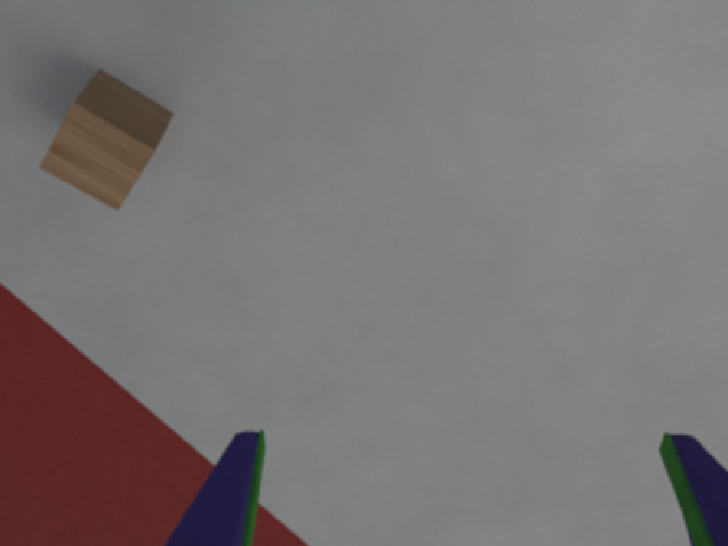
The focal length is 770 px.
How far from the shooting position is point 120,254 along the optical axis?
475mm

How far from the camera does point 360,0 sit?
0.381 metres

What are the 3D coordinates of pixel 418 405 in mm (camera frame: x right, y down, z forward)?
(39, 94, 550)

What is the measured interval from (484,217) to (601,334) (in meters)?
0.124

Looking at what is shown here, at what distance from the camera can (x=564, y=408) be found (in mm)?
549

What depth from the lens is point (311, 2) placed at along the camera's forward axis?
382 mm

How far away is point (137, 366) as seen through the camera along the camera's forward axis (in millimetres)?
531

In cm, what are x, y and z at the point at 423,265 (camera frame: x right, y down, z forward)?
(3.7, -0.5, 47.6)

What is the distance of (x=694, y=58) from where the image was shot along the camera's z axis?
39.6cm

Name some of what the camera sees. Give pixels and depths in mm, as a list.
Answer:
- block (107, 139): 380 mm

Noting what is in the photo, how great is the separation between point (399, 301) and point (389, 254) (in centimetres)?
3.7

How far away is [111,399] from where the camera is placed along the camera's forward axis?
1746 mm

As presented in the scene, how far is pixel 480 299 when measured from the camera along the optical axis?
0.492 meters

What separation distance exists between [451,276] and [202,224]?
15.6 centimetres
